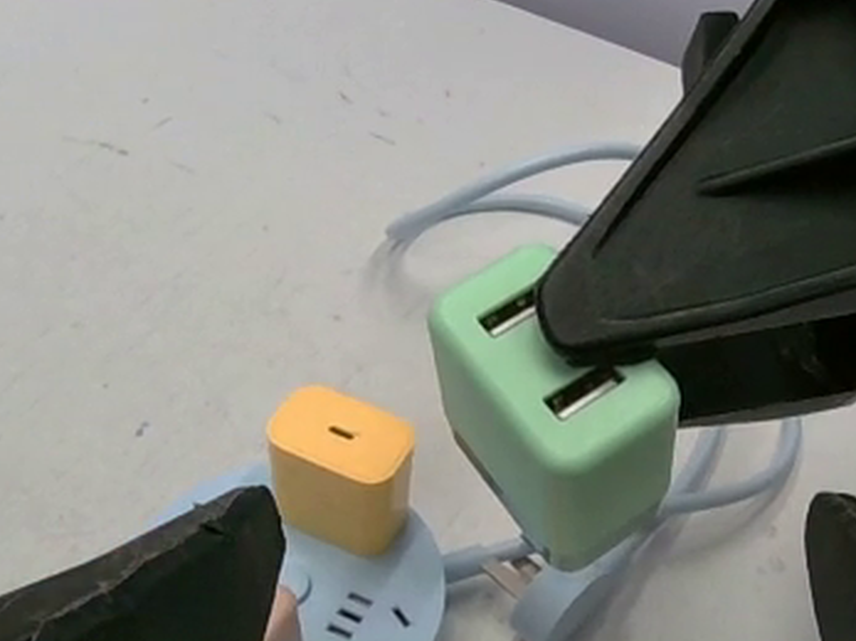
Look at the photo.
Q: Is the yellow plug seen at [336, 447] small enough across to fit a 4 in opening?
A: Yes
Q: Tell me how far into the scene the round light-blue power strip seen at [371, 612] sits, measured from the camera.
A: 11.9 in
Q: What depth does the camera see the yellow plug seen at [336, 447] at?
A: 11.4 in
Q: How far does the green plug seen at [573, 445] sit from the round light-blue power strip seen at [371, 612]?
A: 7.2 in
